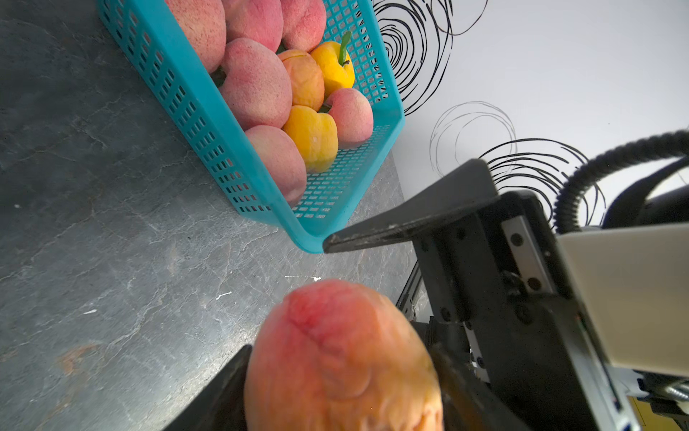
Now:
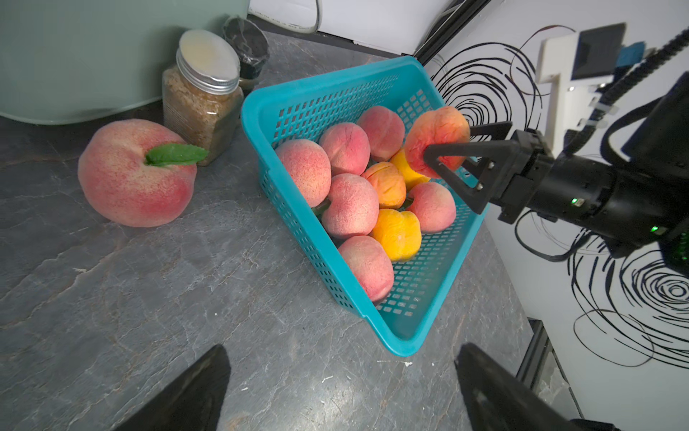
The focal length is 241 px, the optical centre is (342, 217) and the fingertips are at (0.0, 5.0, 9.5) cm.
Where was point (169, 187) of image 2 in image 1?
out of view
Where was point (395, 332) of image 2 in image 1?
[307, 229]
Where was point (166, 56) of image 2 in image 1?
out of view
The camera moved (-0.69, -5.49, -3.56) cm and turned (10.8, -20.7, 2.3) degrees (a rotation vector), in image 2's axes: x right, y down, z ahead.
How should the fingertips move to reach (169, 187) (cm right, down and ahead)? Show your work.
Same point in image 1: out of view, so can't triangulate
Estimated depth ≈ 18.5 cm
Right of the camera = (x - centre x) × depth / focal length = (169 - 342) × 18.5 / 241 = -13.3 cm
Down from the camera = (y - centre y) × depth / focal length = (187 - 217) × 18.5 / 241 = -2.3 cm
Offset = (right, down, depth) - fingertips = (-13.3, -2.3, 18.5) - (0.0, 5.0, 9.5) = (-13.3, -7.3, 9.0) cm
Between the fingers? no
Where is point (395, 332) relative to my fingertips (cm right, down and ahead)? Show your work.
Same point in image 1: (307, 229)
Lens distortion: small, but non-square pixels can throw off triangulation
Estimated depth ≈ 23.7 cm
Right of the camera ≈ 5.3 cm
Down from the camera ≈ 10.5 cm
Offset = (right, down, depth) - fingertips = (5.3, 10.5, 23.7) - (0.0, 5.0, 9.5) = (5.3, 5.5, 14.2) cm
Between the fingers? no
